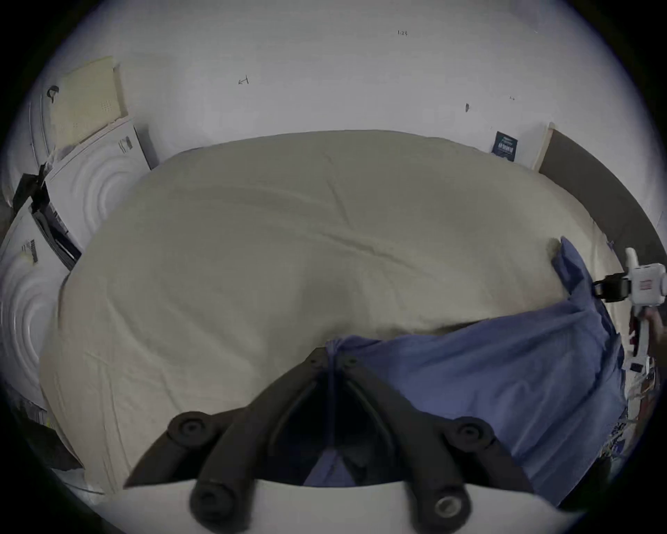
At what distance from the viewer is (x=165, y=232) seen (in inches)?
10.90

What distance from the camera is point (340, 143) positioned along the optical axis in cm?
53.8

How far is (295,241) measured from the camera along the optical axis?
0.807 ft

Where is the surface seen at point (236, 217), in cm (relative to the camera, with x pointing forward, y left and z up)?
(28.5, 15.6, 8.1)

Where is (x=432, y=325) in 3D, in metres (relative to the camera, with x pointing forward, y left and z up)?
(0.175, -0.098, -0.058)

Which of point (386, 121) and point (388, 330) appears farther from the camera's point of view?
point (386, 121)

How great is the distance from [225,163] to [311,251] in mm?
475

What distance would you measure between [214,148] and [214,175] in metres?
0.412

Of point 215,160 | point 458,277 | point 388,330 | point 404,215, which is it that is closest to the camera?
point 388,330

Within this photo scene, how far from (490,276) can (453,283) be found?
0.068 meters

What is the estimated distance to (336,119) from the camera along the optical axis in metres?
0.684

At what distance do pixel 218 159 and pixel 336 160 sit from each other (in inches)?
16.10

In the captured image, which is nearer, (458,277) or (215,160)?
(458,277)

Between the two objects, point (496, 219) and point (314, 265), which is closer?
point (314, 265)

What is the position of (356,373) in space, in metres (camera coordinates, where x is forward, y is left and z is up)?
(0.082, -0.011, -0.049)

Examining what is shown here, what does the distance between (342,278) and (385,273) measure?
0.048 meters

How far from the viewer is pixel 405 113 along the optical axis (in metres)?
0.641

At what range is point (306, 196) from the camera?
12.31 inches

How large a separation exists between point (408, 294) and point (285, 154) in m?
0.488

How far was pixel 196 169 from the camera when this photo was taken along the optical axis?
47.3 centimetres

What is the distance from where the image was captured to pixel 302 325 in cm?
18.1

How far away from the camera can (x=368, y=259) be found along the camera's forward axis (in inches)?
8.92

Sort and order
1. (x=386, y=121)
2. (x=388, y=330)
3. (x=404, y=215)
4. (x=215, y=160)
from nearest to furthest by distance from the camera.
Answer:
(x=388, y=330)
(x=404, y=215)
(x=215, y=160)
(x=386, y=121)
